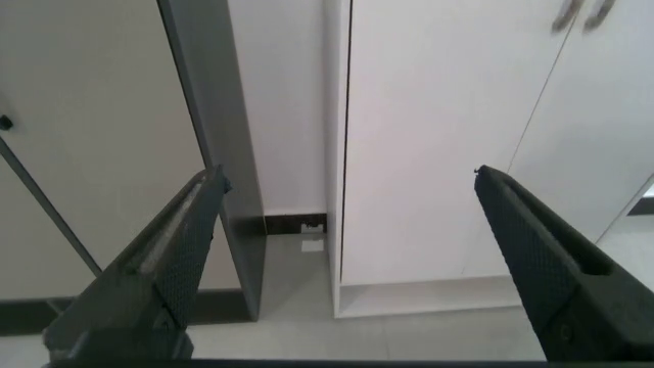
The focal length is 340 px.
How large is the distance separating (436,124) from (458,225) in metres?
0.212

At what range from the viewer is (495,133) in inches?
17.19

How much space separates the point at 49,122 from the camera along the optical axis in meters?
0.378

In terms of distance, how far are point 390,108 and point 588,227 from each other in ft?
1.544

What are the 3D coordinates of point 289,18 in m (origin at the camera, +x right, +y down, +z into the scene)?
(-0.061, -0.286, 0.561)

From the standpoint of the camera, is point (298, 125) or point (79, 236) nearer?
point (79, 236)

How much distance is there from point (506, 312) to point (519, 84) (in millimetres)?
559

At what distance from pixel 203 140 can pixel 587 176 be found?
563 mm

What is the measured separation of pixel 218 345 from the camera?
26.96 inches

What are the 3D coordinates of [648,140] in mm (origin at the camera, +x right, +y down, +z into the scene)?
(460, -68, 471)

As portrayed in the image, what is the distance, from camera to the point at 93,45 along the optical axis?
32.8cm

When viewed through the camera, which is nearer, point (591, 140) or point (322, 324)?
point (591, 140)

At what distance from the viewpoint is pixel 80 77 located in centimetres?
34.7

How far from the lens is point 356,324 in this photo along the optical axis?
0.721 metres

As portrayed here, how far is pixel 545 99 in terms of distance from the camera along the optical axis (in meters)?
0.409

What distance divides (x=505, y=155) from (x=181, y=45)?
42.9 centimetres

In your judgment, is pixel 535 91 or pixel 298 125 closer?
pixel 535 91

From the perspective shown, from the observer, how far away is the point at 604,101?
41.8 centimetres

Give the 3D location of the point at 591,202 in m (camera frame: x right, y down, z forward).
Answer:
(0.443, 0.024, 0.551)

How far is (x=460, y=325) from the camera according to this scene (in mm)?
719

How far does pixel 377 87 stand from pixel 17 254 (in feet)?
1.958
